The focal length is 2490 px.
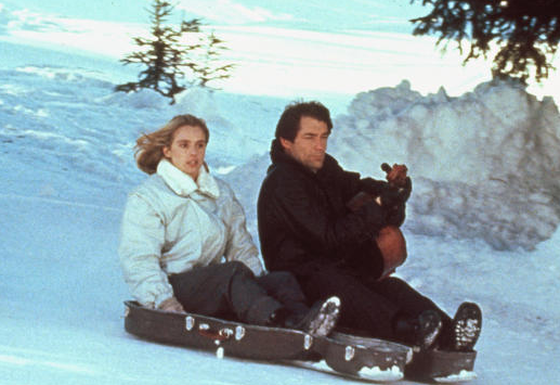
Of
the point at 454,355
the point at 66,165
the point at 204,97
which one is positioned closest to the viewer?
the point at 454,355

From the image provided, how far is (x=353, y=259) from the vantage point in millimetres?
12005

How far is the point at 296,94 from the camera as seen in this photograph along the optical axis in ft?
143

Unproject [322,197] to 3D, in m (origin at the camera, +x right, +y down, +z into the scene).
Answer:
(0.20, 0.03, 12.03)

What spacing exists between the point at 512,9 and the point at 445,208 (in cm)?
191

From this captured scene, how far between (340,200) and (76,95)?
76.6 feet

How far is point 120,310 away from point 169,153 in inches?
82.0

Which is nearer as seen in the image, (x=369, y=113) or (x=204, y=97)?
(x=369, y=113)

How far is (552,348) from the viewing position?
14.9 meters

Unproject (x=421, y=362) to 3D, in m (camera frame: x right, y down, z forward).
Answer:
(0.65, 0.78, 11.44)

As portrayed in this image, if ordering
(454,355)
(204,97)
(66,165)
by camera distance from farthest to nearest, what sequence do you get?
1. (204,97)
2. (66,165)
3. (454,355)

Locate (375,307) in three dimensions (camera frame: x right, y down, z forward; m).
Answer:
(0.44, 0.53, 11.44)

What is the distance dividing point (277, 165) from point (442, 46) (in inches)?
449

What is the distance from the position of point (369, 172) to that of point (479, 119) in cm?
108

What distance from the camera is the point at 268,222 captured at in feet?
39.1

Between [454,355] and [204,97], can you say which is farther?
[204,97]

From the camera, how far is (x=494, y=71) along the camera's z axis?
75.4 feet

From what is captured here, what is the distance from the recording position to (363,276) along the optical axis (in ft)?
39.4

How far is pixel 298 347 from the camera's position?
35.6ft

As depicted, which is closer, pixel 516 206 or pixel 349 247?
pixel 349 247

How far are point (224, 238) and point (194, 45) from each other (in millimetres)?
25842

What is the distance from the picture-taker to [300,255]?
11.7 meters

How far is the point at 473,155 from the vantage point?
69.6 ft
